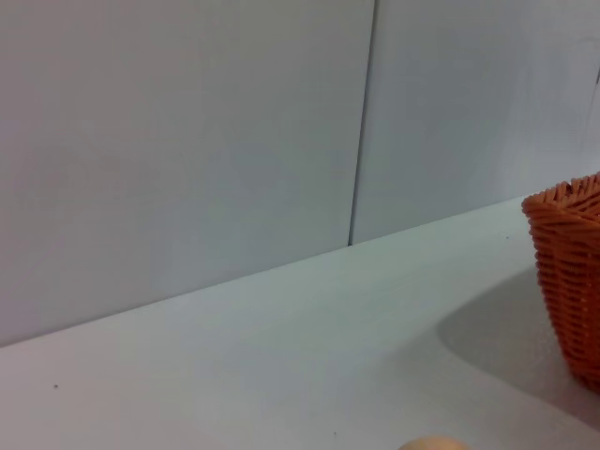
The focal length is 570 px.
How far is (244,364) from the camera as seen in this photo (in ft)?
1.405

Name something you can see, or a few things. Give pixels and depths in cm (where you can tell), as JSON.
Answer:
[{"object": "egg yolk pastry", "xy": [433, 442]}, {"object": "orange basket", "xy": [571, 272], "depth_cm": 40.7}]

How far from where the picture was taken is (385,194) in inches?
25.38

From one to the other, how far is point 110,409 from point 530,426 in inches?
10.98

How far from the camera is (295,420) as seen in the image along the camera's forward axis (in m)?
0.374

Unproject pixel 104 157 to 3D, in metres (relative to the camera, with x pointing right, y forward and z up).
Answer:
(-0.141, 0.427, 0.052)

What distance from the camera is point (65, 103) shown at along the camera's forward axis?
397 mm

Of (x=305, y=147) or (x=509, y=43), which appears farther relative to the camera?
(x=509, y=43)

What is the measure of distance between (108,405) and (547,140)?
2.272 ft

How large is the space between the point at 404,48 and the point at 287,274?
255mm

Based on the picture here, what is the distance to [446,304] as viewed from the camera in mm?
535

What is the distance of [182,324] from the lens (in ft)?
1.551

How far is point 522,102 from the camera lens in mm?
742

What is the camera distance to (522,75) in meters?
0.719

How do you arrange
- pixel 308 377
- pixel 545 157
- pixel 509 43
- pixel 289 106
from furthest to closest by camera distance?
pixel 545 157 → pixel 509 43 → pixel 289 106 → pixel 308 377

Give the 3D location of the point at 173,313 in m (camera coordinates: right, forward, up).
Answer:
(-0.102, 0.489, -0.074)

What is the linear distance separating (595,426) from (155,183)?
0.367 meters

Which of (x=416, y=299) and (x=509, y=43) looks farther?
(x=509, y=43)
